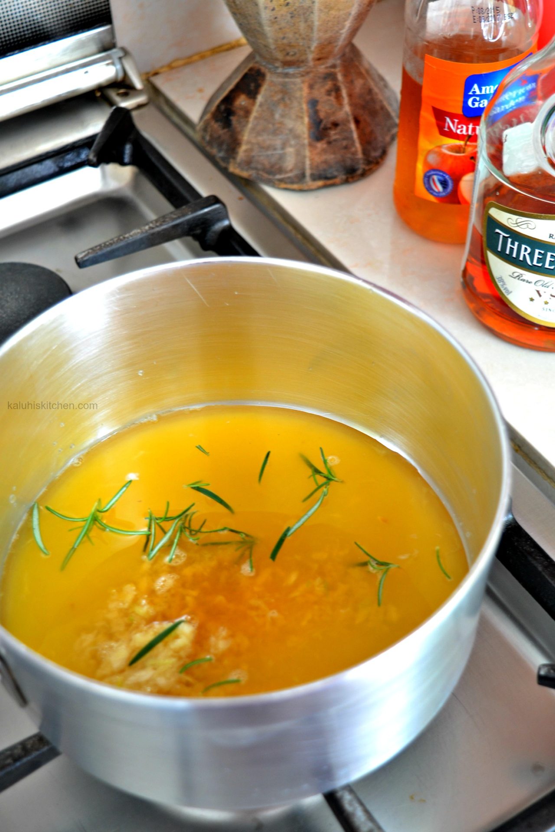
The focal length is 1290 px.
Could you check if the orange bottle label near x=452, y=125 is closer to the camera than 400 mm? no
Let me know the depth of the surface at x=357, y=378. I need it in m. 0.810 m
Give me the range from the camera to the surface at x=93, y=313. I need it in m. 0.768 m
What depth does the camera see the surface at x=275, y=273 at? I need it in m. 0.768 m
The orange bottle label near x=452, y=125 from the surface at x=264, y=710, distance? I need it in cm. 42.9 cm
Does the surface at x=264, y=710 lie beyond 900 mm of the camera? no
